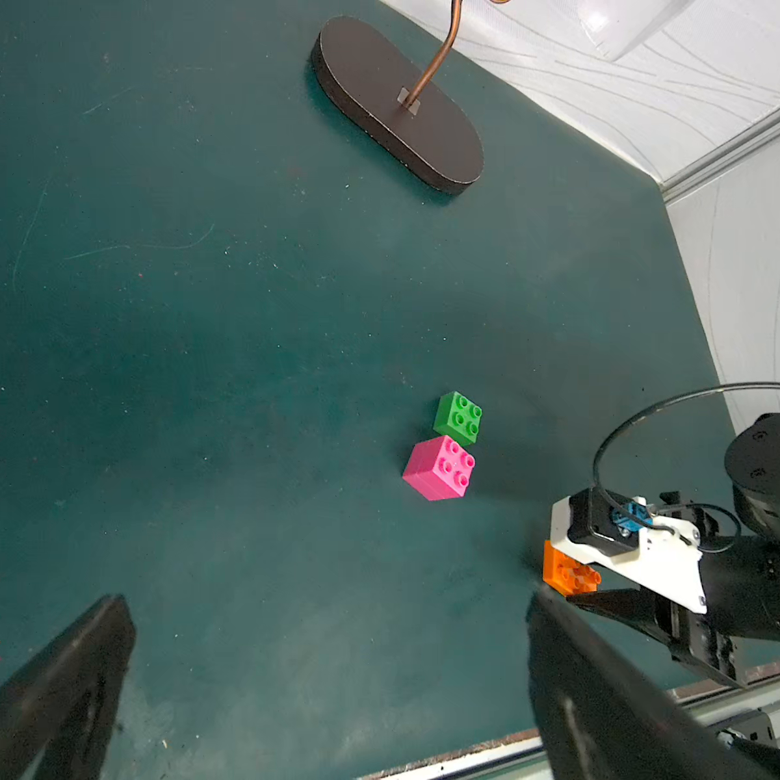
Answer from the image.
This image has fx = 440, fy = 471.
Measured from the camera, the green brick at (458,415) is 35.8 cm away.
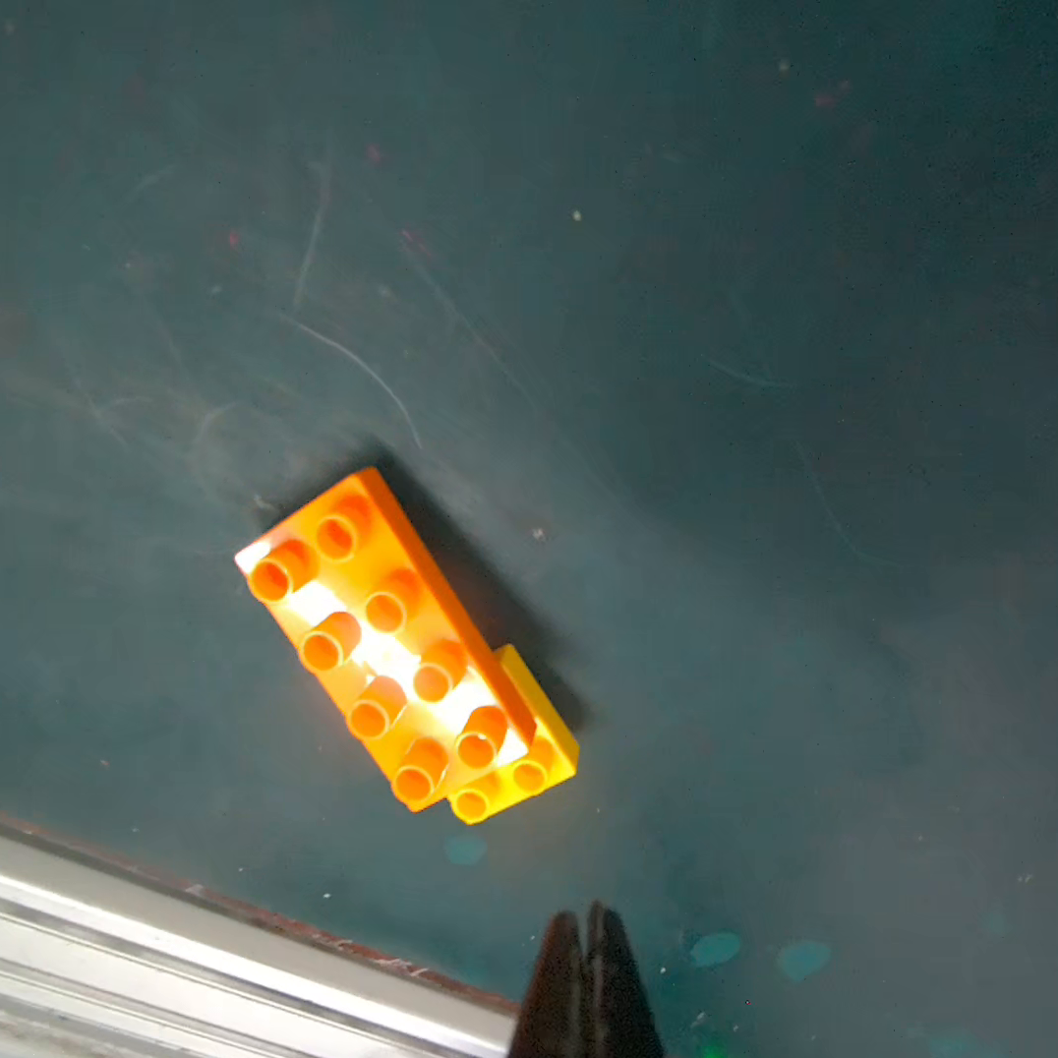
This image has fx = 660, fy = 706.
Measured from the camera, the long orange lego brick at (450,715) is 13.8 cm away.
